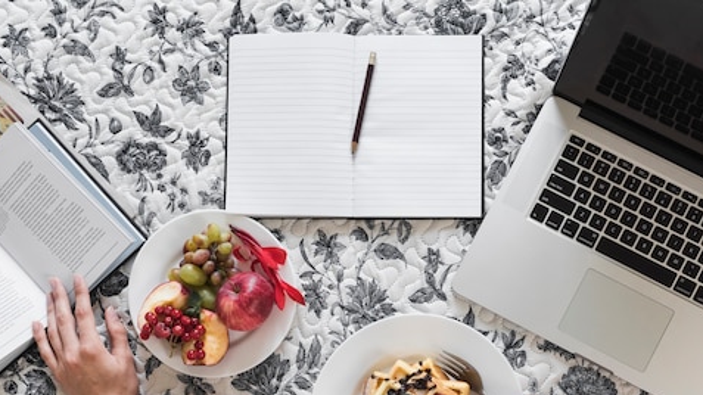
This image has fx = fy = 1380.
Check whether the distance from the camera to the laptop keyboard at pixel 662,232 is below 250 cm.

Yes.

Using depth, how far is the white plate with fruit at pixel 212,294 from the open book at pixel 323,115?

Approximately 24.2 cm.

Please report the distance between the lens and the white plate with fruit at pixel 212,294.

Approximately 154.4 cm.

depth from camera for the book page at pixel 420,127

Approximately 157.7 cm.

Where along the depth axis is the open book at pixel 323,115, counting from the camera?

Approximately 158.2 cm.

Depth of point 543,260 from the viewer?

Approximately 153.6 cm.

